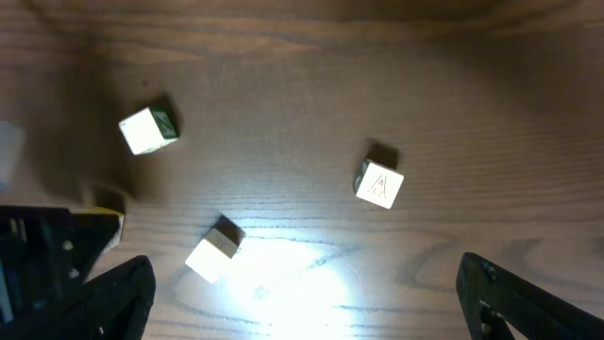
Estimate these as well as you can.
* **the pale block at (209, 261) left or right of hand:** left
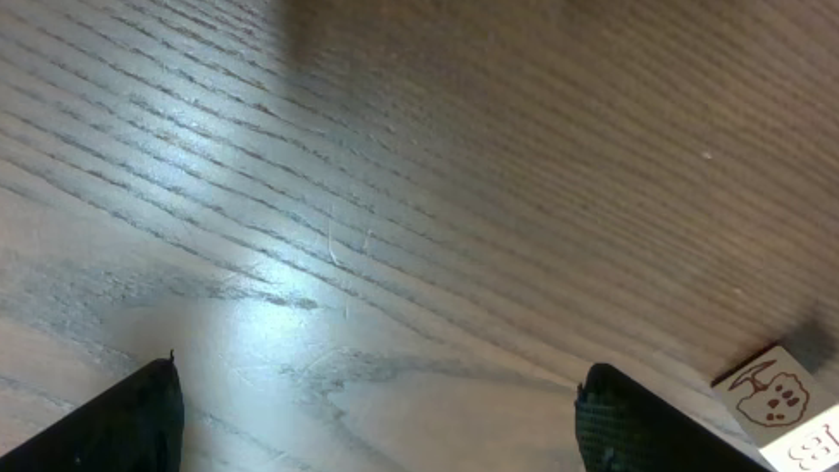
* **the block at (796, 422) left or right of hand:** right
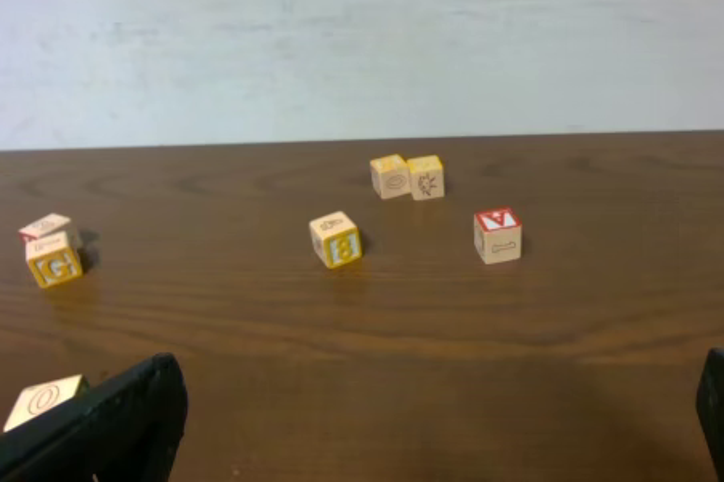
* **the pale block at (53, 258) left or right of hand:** left
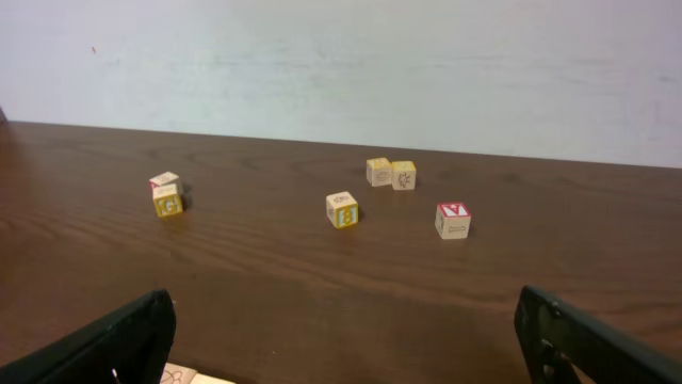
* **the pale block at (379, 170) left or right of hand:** right
